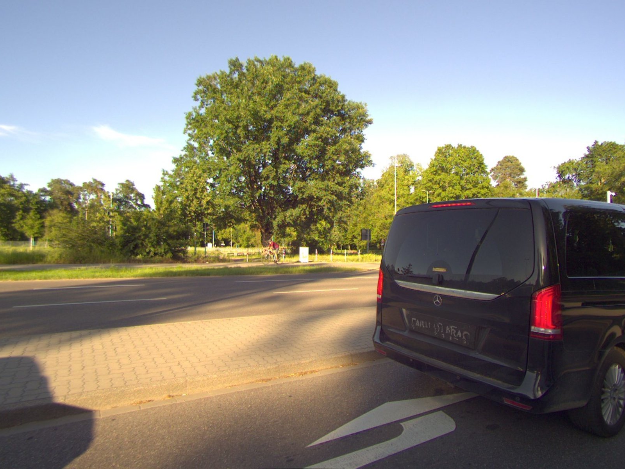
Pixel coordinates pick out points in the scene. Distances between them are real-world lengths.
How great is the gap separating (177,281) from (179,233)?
1351 centimetres

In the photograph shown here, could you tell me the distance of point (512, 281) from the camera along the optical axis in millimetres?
2793

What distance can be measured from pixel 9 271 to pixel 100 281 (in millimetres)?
4614

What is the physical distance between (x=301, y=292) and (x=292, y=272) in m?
7.67

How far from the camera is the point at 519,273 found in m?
2.78

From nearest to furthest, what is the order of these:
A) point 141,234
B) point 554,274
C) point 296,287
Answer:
1. point 554,274
2. point 296,287
3. point 141,234

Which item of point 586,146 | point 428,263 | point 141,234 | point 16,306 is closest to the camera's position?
point 428,263

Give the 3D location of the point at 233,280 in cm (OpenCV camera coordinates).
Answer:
(-275, 151, 1320)

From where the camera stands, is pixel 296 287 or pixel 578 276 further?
pixel 296 287

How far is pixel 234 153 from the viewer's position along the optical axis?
111 ft

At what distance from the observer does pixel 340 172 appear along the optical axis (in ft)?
134

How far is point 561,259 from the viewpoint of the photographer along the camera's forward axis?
9.03 ft

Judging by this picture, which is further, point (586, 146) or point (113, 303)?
point (586, 146)

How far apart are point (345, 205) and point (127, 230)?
20.7 meters

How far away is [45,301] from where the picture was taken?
8.11 metres

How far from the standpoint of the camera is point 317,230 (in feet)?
151

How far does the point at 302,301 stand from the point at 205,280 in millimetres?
5277

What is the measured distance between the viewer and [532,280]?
2.75m

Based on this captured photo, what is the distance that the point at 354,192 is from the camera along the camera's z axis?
3864cm

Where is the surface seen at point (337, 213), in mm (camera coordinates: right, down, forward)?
(2383, -1879, 36943)

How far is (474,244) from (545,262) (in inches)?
19.3

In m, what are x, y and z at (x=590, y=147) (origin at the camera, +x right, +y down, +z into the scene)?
(53.56, -16.12, 75.87)

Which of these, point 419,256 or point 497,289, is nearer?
point 497,289
